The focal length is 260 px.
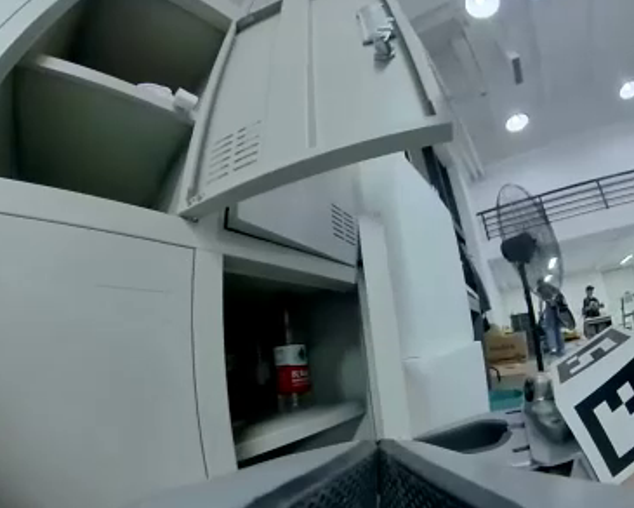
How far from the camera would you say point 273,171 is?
0.715ft

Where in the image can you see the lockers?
[44, 355]

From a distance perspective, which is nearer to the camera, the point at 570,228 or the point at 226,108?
the point at 226,108

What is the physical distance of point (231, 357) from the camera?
1.938ft

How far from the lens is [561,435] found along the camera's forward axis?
0.270 ft

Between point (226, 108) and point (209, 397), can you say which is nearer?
point (209, 397)

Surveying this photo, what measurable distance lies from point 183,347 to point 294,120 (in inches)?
8.80

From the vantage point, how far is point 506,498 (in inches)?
1.39

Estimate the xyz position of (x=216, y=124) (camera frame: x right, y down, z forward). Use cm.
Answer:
(-12.3, -15.7, 31.2)

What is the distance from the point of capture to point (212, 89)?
0.343 metres

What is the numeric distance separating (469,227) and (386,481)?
18.680 feet

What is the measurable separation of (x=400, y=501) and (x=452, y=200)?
570.8cm

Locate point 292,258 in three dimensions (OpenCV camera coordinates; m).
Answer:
(-0.032, 0.005, 0.352)

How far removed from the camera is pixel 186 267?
0.250 metres

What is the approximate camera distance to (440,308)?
1.859 feet

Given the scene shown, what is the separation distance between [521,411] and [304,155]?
27.5 centimetres

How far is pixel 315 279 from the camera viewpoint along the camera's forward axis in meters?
0.383

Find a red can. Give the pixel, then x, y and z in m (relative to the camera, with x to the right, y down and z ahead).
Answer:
[292, 371], at (-0.051, 0.211, 0.449)

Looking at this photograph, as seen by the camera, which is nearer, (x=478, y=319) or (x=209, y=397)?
(x=209, y=397)
